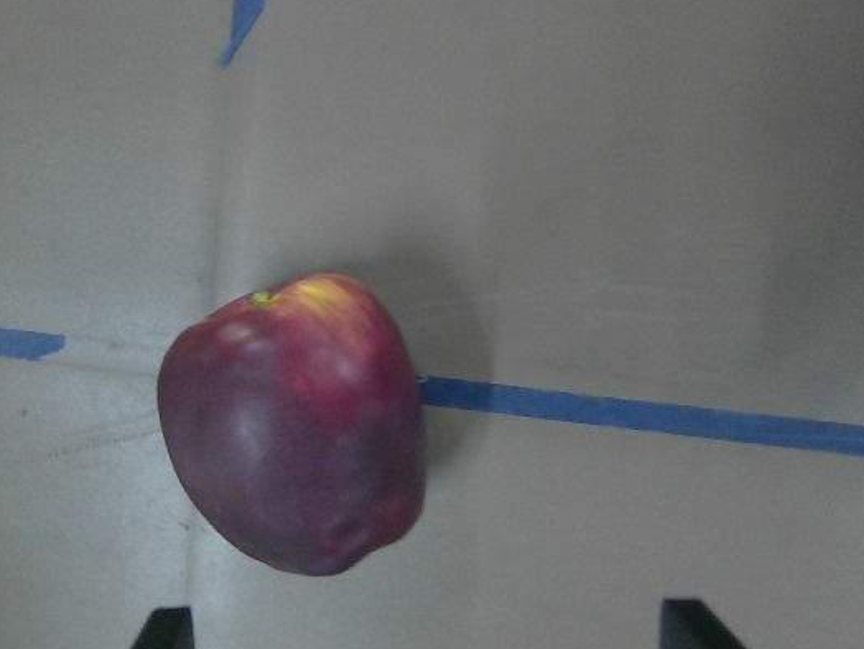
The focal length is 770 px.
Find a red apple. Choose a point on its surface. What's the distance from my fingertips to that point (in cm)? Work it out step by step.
Where the fingertips would meet: at (421, 620), depth ≈ 16.0 cm
Red apple: at (290, 401), depth ≈ 18.5 cm
Forward = object depth − fingertip depth = 18.5 − 16.0 = 2.5 cm
Right of the fingertips ≈ -3.0 cm
Down from the fingertips ≈ -4.4 cm
Straight-line distance = √(forward² + right² + down²) = √(2.5² + (-3.0)² + (-4.4)²) = 5.9 cm
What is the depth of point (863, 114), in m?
0.21
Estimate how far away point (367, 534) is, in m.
0.20
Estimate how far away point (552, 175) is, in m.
0.22
